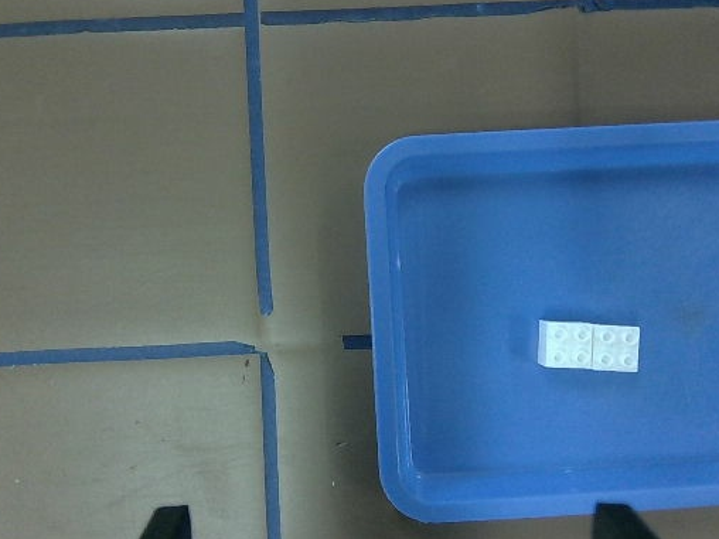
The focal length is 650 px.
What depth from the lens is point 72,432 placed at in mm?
475

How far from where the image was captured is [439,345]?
48.1 cm

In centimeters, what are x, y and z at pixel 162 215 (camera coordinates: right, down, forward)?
(-14.5, -3.9, 47.8)

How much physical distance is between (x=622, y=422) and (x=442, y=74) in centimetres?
28.8

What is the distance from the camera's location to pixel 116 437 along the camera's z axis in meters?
0.476

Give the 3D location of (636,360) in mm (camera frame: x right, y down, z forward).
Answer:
(195, 64, 465)

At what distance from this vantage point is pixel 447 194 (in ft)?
1.577

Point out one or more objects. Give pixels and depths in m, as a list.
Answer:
- blocks (589,344): 0.464 m
- tray (377,344): 0.448 m

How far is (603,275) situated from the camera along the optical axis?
0.484 meters

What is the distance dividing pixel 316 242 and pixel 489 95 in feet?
0.548

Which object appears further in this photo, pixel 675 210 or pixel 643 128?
pixel 675 210

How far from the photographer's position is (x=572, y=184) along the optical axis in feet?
1.584

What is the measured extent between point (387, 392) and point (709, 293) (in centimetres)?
25.1

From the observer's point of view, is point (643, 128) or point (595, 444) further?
point (595, 444)

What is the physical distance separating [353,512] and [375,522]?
0.72 inches

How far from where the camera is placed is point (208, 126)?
47.9 cm

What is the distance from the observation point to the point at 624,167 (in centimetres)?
48.3
